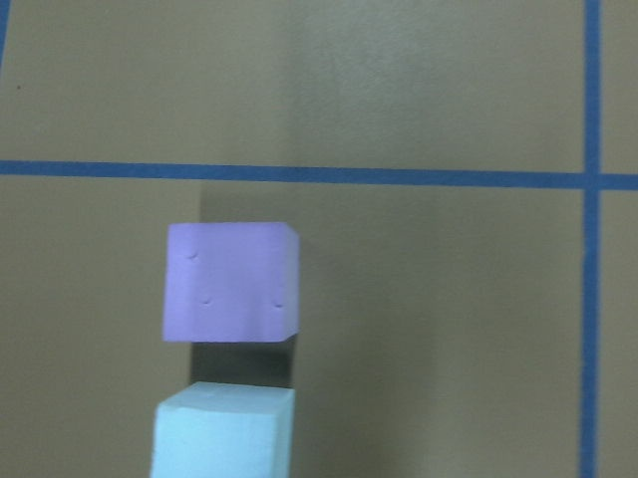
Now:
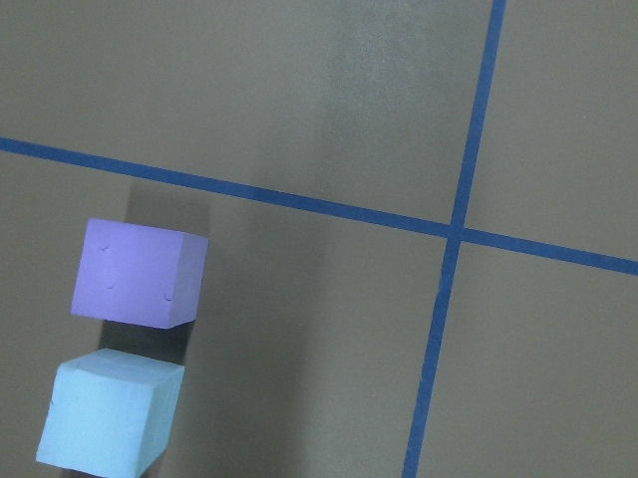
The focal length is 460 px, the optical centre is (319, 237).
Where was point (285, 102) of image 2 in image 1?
[359, 65]
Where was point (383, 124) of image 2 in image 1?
[478, 71]
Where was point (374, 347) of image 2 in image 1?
[518, 333]
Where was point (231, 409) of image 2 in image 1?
[359, 434]
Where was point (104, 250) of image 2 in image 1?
[192, 259]
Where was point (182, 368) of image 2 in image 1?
[293, 392]
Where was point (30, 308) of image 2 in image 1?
[109, 347]
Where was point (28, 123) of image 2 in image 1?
[77, 141]
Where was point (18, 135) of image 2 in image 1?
[68, 156]
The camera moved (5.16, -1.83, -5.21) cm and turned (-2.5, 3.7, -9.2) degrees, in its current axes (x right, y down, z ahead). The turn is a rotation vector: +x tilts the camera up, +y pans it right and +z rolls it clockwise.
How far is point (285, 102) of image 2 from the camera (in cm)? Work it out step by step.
In image 1: (359, 65)
Lens distortion: small
With the camera's turn undone = (359, 65) rotated by (2.5, -3.7, 9.2) degrees = (359, 49)
Parallax in x = 359 - 285 = 74 px
Pixels from centre = 359 - 319 = 40 px
Depth = (focal length * move right - pixels from centre * move ahead) / parallax = (460 * 5.16 - 40 * (-5.21)) / 74 = (2373.6 - (-208.4)) / 74 = 2582 / 74 = 34.9 cm
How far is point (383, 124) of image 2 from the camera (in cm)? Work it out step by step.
In image 1: (478, 71)
Lens distortion: small
With the camera's turn undone = (478, 71) rotated by (2.5, -3.7, 9.2) degrees = (473, 77)
Parallax in x = 473 - 383 = 90 px
Pixels from centre = 473 - 319 = 154 px
Depth = (focal length * move right - pixels from centre * move ahead) / parallax = (460 * 5.16 - 154 * (-5.21)) / 90 = (2373.6 - (-802.34)) / 90 = 3175.94 / 90 = 35.3 cm
